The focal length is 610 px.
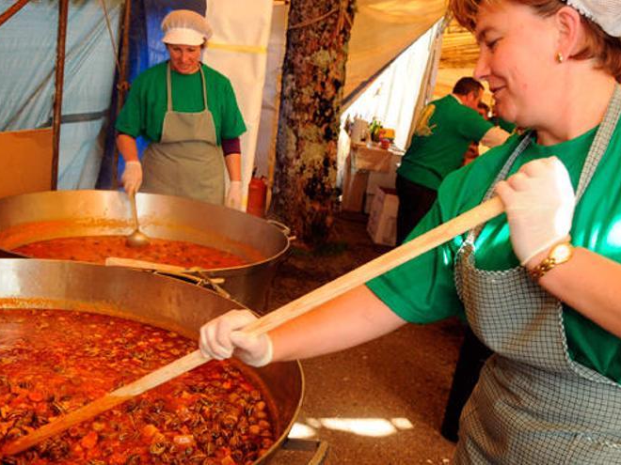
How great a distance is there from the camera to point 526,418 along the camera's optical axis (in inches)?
55.0

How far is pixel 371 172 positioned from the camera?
9.10m

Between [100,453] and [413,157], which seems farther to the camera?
[413,157]

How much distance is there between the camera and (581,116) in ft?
4.44

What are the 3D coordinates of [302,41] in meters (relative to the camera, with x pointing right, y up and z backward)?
(-0.08, 1.96, -6.22)

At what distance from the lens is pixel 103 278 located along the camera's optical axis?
7.16ft

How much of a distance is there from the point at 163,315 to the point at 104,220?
4.02 ft

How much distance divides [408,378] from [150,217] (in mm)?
2342

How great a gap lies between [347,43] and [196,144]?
3.03 meters

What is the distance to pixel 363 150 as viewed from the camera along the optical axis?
29.0 ft

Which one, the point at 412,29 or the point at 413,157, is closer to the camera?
the point at 413,157

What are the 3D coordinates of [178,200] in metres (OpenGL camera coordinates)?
(-0.73, 0.18, -3.33)

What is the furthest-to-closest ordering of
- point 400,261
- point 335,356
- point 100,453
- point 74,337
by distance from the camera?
1. point 335,356
2. point 74,337
3. point 100,453
4. point 400,261

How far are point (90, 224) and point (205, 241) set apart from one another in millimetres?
602

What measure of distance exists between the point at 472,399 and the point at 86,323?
1351 mm

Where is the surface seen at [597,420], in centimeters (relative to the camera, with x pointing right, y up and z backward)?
(60, -40, -127)

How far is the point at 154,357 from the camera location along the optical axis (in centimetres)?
203

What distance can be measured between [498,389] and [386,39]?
7.06m

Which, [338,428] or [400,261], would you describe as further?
[338,428]

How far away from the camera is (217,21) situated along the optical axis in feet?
15.3

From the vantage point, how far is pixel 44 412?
166cm

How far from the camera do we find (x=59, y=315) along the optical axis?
85.8 inches

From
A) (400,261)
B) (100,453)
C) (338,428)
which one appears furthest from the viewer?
(338,428)
